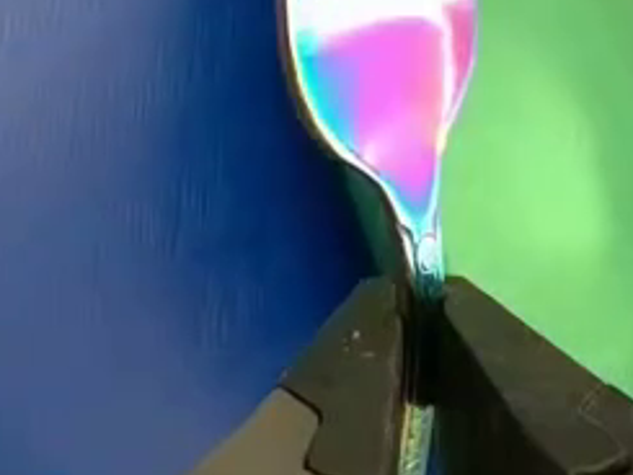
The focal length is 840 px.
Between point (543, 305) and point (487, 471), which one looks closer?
point (487, 471)

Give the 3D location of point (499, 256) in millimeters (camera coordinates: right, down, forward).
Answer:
(51, 5, 232)

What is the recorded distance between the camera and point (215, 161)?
0.17m

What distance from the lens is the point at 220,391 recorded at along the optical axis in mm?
163

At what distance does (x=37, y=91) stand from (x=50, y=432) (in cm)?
5.8

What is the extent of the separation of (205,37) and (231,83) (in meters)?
0.01

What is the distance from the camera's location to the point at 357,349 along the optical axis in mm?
83

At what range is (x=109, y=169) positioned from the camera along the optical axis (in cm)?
15.5

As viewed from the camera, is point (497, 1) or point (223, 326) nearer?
point (223, 326)

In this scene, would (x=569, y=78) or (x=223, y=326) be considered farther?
(x=569, y=78)

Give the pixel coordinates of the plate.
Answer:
(626, 94)

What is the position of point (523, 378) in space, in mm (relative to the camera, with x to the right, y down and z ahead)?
(18, 13, 76)

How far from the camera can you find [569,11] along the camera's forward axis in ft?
0.94

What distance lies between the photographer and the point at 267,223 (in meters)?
0.18

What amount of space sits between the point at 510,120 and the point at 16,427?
0.17 metres

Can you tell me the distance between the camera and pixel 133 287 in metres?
0.15

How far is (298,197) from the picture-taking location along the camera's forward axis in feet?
0.63

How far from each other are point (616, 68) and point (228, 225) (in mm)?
189
